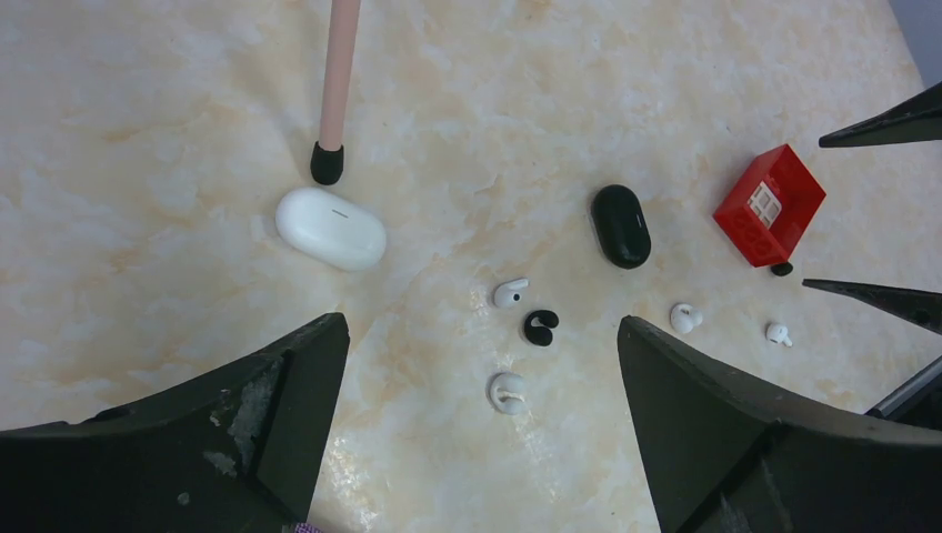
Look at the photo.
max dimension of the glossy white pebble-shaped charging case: 2.6 in
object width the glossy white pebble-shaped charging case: 1.5 in
